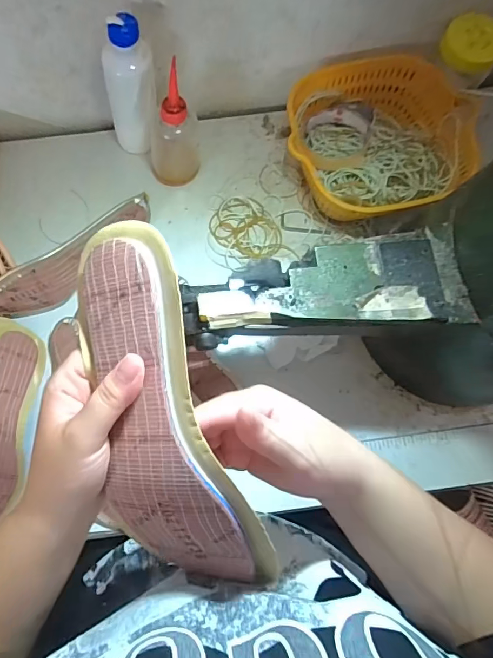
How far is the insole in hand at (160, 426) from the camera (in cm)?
27.0
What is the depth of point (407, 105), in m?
0.50
